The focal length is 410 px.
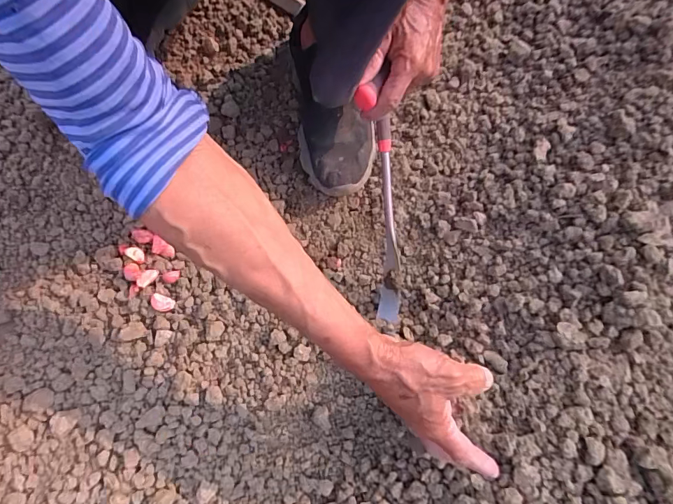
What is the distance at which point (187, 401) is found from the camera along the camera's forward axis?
1.700 ft

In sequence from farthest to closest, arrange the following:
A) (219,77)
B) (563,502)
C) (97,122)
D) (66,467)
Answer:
(219,77)
(66,467)
(563,502)
(97,122)

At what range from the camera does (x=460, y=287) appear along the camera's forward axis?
0.539 metres

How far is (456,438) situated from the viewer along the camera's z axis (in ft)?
1.182

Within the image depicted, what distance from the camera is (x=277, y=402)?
51.9 cm

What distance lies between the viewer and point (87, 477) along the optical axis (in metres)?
0.492

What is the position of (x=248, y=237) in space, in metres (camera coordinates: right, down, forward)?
(-0.067, -0.011, 0.310)

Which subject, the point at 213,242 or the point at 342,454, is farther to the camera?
the point at 342,454

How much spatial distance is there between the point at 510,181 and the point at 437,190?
0.308 ft

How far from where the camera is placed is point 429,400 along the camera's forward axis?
34.0 centimetres

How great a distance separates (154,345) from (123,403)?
8.0 cm

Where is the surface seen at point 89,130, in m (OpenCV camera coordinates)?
(-0.160, -0.079, 0.256)

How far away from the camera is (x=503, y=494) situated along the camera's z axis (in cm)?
43.4

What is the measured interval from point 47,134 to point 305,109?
1.256ft

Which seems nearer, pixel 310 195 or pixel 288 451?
pixel 288 451

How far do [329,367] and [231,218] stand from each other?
0.301 m

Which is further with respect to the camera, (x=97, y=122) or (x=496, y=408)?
(x=496, y=408)

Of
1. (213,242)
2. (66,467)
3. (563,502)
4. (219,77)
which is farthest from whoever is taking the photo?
(219,77)

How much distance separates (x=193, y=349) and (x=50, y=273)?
22.5 centimetres

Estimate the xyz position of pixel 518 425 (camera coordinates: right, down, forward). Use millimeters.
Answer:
(192, 184, 456)

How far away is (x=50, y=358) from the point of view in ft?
1.689

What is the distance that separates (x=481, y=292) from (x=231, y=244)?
346 millimetres

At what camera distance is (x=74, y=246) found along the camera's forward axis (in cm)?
55.0
